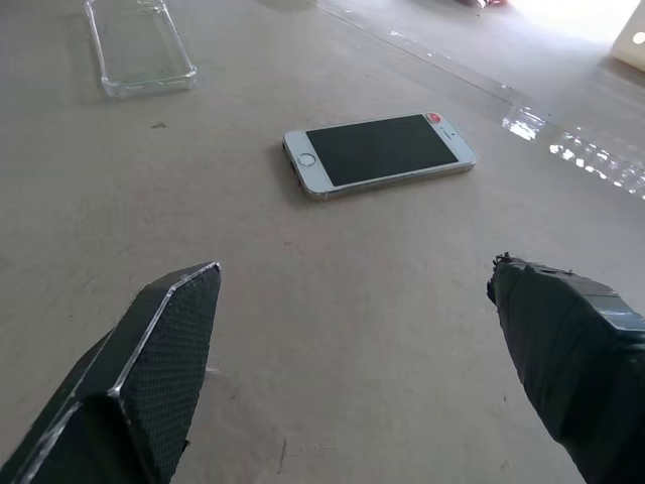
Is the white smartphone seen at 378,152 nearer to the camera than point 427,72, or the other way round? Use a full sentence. Between point 427,72 and the white smartphone seen at 378,152, the one more in the foreground is the white smartphone seen at 378,152.
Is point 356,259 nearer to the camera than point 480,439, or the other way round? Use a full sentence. Between point 480,439 and point 356,259, the one more in the foreground is point 480,439.
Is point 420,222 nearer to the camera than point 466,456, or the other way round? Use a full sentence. Between point 466,456 and point 420,222, the one more in the foreground is point 466,456.
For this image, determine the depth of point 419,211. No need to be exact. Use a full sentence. The image puts point 419,211 at a depth of 22 cm.
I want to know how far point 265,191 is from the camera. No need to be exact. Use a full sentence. The range from the camera to point 265,191 is 23 cm.
